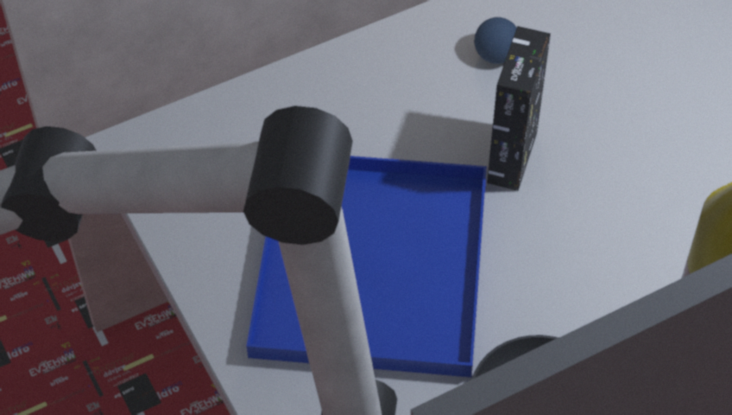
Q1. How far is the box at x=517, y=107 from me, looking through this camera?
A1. roughly 1.6 metres

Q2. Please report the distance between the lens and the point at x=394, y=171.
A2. roughly 1.7 metres

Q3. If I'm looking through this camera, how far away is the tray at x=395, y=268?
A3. roughly 1.6 metres

